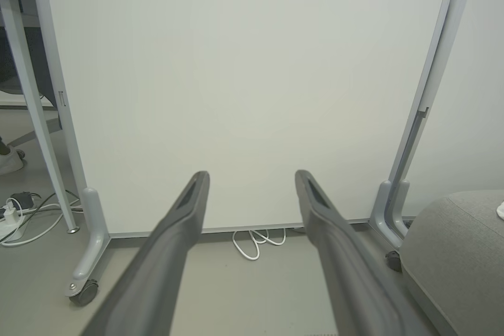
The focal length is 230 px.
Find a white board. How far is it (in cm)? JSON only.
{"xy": [245, 90], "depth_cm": 61.4}
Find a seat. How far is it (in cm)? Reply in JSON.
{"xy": [479, 267], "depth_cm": 42.5}
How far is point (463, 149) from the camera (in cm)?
82.3
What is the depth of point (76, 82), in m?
0.540
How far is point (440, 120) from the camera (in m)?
0.756
